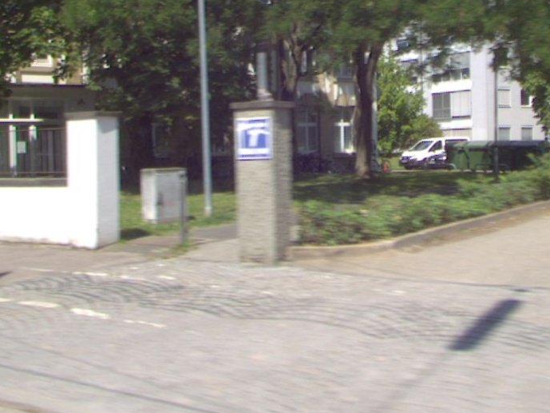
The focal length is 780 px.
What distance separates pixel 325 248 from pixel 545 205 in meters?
8.69

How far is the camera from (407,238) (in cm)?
1097

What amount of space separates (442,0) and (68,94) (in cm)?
1848

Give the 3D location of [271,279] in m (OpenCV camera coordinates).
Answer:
(-0.04, 0.78, 8.91)

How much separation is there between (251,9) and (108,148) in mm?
5540

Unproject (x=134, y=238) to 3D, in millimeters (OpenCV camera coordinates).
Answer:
(-2238, 478, 12551)

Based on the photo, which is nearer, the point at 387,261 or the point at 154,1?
the point at 387,261

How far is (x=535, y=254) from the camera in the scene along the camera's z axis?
10366 mm

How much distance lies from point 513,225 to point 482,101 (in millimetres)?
52283

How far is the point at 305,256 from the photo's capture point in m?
9.90

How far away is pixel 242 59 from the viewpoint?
18128 mm

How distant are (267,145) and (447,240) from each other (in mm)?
3570

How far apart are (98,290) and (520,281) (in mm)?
4540

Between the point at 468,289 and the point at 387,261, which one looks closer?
the point at 468,289

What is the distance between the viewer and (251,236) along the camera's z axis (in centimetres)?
993

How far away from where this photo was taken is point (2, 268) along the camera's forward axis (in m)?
10.2

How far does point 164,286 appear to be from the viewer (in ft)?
28.6

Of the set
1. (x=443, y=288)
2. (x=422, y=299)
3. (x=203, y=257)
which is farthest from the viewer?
(x=203, y=257)

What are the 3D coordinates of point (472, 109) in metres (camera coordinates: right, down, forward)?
(16.41, -7.78, 64.70)

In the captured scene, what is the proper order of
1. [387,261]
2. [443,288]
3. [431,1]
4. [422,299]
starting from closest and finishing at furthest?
[422,299]
[443,288]
[387,261]
[431,1]

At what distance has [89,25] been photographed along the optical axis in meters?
19.7

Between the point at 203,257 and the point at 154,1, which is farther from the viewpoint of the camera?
the point at 154,1

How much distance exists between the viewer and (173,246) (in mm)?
11313
